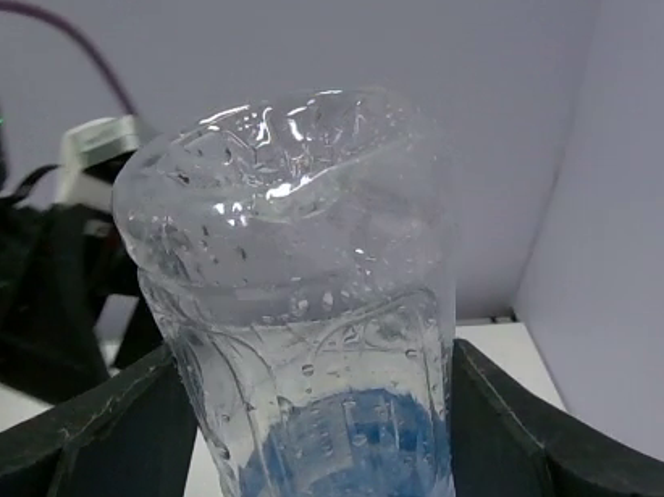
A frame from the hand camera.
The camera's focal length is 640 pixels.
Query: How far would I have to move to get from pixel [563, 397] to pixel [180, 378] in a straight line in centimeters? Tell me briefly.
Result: Roughly 72.5 centimetres in a straight line.
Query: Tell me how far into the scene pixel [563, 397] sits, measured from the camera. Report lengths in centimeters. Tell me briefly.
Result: Roughly 76.4 centimetres.
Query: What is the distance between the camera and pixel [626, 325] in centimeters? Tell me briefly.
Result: I'd estimate 62.8 centimetres.
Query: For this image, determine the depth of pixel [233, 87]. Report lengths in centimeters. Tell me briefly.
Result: 68.5 centimetres, roughly.
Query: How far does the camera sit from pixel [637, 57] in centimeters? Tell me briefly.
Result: It's about 60.4 centimetres away.
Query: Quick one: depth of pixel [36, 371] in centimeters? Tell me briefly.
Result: Approximately 33.9 centimetres.
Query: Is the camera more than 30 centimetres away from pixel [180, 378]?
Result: Nope.
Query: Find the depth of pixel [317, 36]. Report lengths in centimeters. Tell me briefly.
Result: Maybe 66.2 centimetres.
